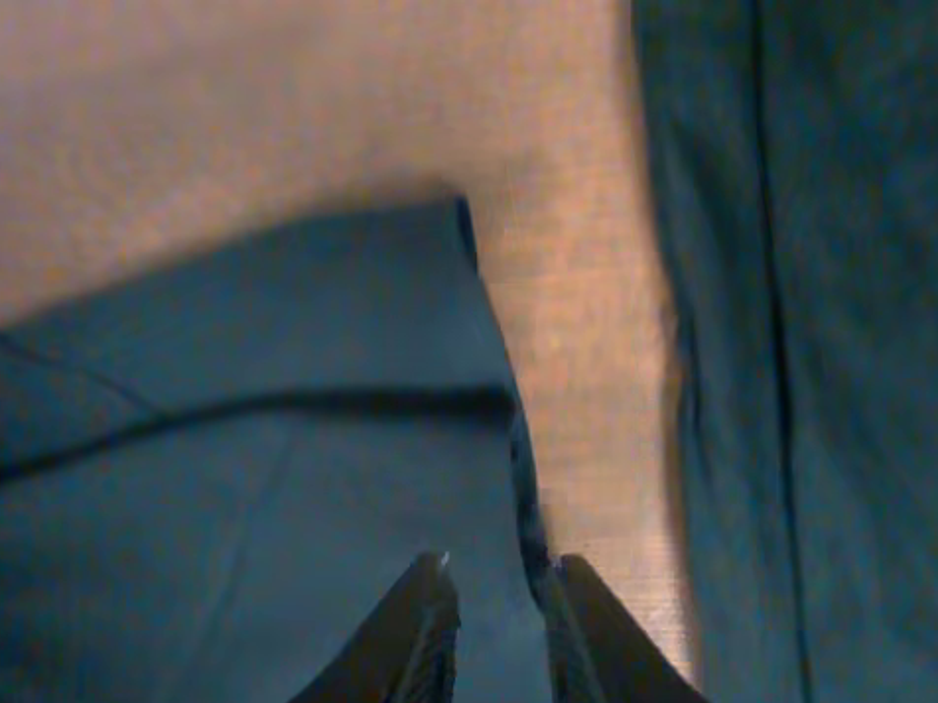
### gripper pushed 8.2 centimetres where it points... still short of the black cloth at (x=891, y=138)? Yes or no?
Yes

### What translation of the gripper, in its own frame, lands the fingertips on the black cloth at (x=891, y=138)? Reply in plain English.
The TCP reaches the black cloth at (x=891, y=138) after a tool-frame translation of 0.104 metres right, 0.053 metres up and 0.107 metres forward.

